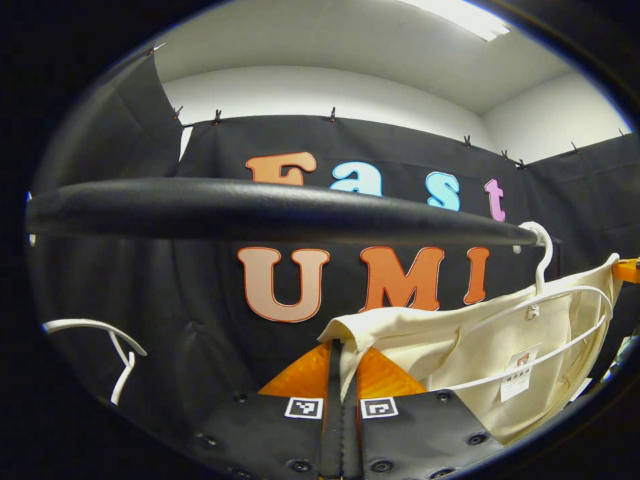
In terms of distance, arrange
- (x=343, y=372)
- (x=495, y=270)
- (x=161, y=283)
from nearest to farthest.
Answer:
(x=343, y=372)
(x=161, y=283)
(x=495, y=270)

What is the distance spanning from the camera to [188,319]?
699 mm

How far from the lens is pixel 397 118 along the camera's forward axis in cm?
133.2

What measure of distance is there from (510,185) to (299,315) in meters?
1.61

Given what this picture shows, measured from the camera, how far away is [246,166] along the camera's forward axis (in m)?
0.86

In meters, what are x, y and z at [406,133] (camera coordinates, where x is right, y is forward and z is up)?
(0.465, 0.985, 0.683)

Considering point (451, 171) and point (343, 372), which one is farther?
point (451, 171)

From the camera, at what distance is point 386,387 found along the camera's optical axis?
0.248 feet

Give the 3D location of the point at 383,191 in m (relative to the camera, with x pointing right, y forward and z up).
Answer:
(0.280, 0.896, 0.246)

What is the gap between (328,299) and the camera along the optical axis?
32.33 inches

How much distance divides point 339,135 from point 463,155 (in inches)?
30.16

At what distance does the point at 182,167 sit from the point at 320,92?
105.6 cm

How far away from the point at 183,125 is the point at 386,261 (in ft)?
4.08

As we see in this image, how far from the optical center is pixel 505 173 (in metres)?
1.00

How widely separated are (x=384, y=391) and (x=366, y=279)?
2.567ft

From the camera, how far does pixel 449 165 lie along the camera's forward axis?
0.95 m

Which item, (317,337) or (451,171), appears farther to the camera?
(451,171)

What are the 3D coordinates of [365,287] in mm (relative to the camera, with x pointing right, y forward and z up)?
(183, 829, -217)

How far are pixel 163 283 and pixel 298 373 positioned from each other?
79.4 cm

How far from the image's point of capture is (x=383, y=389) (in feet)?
0.24

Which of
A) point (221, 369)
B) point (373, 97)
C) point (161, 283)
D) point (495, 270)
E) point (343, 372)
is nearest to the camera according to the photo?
point (343, 372)

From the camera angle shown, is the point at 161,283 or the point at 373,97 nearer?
the point at 161,283

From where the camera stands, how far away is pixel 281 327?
817 millimetres
